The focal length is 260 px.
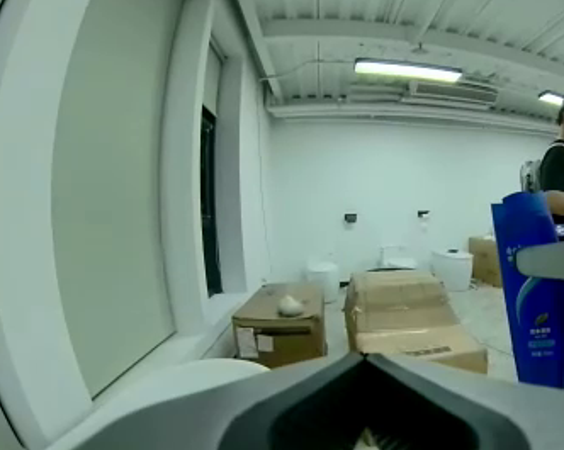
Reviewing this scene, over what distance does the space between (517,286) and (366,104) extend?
129.69 inches

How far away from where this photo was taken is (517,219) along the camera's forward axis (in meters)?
0.15

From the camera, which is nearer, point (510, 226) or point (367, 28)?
point (510, 226)

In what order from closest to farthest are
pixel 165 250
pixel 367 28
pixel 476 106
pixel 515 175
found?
pixel 165 250 → pixel 367 28 → pixel 476 106 → pixel 515 175

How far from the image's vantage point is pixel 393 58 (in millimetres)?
2367

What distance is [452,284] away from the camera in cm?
269.1

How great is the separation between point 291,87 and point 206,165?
181.2 centimetres

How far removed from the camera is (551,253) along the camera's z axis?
0.11 m

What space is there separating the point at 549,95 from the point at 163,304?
13.668 ft

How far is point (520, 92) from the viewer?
86.11 inches

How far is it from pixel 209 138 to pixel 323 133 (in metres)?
1.78

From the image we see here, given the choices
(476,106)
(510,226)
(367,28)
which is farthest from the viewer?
(476,106)

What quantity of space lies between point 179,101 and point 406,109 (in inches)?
106.46

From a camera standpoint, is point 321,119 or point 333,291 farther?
point 321,119

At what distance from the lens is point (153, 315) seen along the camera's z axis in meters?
1.28

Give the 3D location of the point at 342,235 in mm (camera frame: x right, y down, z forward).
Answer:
(805, 140, 3402)

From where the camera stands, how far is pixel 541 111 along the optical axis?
252.7cm

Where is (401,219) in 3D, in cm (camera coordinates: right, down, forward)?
(164.3, -7.6, 327.9)

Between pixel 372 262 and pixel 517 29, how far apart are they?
3.24m

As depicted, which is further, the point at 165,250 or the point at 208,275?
the point at 208,275

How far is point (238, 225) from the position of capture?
7.190 ft

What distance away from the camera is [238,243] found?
219.3 centimetres

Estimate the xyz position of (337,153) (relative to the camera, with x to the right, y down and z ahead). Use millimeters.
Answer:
(727, -990, 3403)
